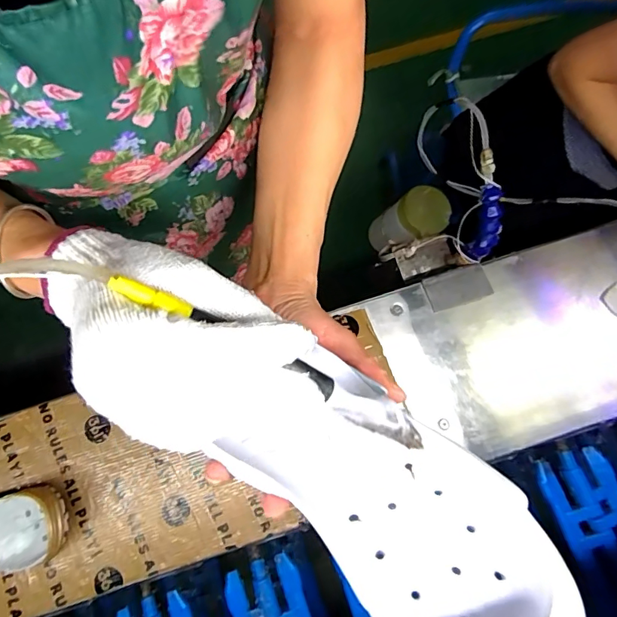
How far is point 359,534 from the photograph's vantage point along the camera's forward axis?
224mm

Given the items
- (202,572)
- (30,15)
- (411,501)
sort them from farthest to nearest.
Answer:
(202,572) > (411,501) > (30,15)

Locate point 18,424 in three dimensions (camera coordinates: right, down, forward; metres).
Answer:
(-0.378, 0.150, 0.550)

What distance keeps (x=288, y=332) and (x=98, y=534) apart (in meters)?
0.49

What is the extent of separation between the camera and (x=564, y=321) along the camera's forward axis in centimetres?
66.0

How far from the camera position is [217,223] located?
0.41 metres

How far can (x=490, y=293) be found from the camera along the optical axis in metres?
0.65

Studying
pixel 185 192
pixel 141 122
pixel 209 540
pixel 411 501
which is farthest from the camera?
pixel 209 540

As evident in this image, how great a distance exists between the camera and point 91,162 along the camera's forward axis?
21.7cm

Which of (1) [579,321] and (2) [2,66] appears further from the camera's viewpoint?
(1) [579,321]

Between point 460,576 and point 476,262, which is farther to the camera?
point 476,262

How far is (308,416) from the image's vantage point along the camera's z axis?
0.26 m

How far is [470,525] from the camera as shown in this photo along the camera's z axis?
0.22 m

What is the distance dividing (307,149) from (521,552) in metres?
0.27

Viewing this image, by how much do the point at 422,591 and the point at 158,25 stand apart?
25.9cm

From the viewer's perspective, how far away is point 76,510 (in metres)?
0.54

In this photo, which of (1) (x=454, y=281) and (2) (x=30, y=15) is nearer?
(2) (x=30, y=15)

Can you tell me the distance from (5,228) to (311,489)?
0.23 meters

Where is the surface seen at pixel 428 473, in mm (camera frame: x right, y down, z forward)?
(56, 80, 237)

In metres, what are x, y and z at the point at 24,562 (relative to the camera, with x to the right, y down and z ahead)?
(-0.327, 0.291, 0.496)

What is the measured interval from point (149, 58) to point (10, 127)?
6.6cm

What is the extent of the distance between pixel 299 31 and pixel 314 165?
10.3cm

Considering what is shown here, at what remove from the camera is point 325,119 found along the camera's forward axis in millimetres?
343
